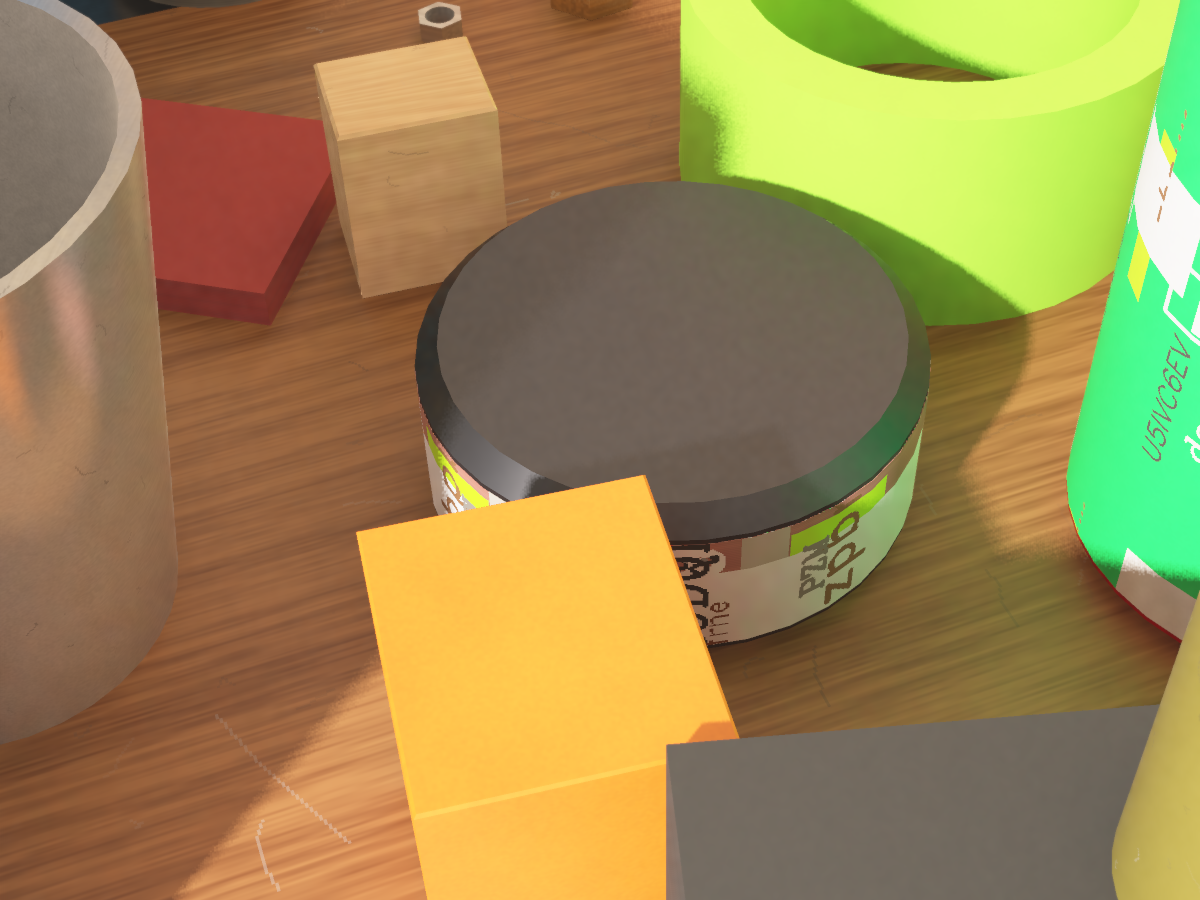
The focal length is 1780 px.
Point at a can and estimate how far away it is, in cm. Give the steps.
Position in the image: (688, 386)
Opposite edges: (447, 276), (909, 504)
Size in pixels = sqrt((909 - 447)**2 + (504 - 276)**2) = 515 px
Physical size ~ 8.7 cm
Distance from the camera = focal length * physical size / size in pixels = 1780 * 8.7 / 515 = 30.1 cm
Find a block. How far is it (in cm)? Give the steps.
Position in the image: (412, 161)
Opposite edges: (333, 182), (500, 151)
Size in pixels = sqrt((500 - 333)**2 + (182 - 151)**2) = 170 px
Physical size ~ 3.2 cm
Distance from the camera = focal length * physical size / size in pixels = 1780 * 3.2 / 170 = 33.5 cm
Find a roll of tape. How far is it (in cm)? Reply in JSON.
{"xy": [935, 154], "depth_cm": 31.3}
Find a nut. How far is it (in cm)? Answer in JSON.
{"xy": [440, 22], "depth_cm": 41.6}
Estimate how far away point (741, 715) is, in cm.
28.1
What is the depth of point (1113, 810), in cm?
19.3
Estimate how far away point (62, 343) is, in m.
0.228
